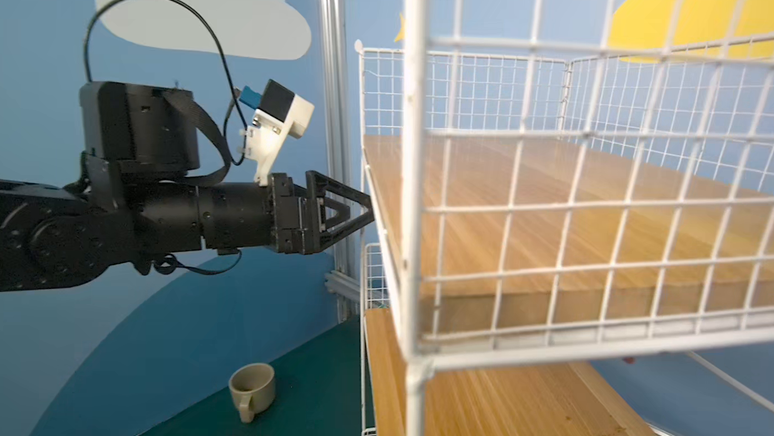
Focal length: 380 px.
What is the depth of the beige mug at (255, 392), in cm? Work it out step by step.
Real span ≈ 7.7 cm
Edge pixels: (246, 365), (262, 411)
Span in pixels = √((262 − 246)² + (411 − 365)²) = 49 px
Distance from the camera = focal length × real span ÷ span in pixels = 380 × 7.7 ÷ 49 = 59.7 cm
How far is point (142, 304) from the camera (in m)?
0.590
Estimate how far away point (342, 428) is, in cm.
58.4
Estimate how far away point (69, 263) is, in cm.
25.2
